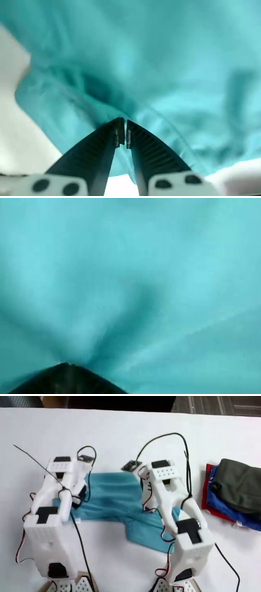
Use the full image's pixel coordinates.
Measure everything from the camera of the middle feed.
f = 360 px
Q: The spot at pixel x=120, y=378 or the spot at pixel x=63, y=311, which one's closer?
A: The spot at pixel x=63, y=311
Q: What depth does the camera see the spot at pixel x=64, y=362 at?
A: 13.4 centimetres
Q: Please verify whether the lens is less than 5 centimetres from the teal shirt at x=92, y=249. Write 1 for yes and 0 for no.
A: 0
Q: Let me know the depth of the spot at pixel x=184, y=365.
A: 14.8 centimetres
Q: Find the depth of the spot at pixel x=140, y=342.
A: 13.8 centimetres
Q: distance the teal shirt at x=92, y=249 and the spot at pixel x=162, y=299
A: 3.2 centimetres
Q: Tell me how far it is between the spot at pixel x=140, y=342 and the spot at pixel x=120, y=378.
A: 1.9 centimetres
